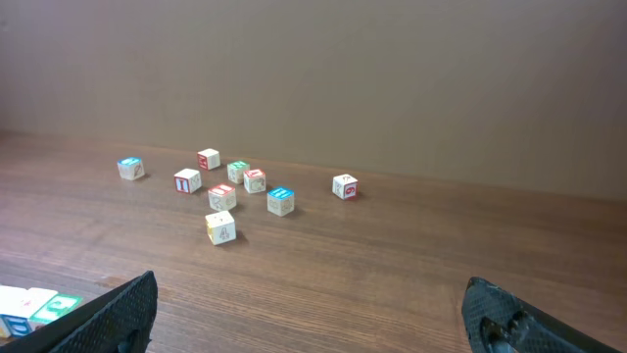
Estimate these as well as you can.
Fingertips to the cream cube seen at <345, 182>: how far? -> About 0.427m.
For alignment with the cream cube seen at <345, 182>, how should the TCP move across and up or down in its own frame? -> 0.054m to the right, 0.155m down.
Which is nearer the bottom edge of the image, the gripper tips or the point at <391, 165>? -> The gripper tips.
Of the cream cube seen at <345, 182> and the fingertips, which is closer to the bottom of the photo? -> The fingertips.
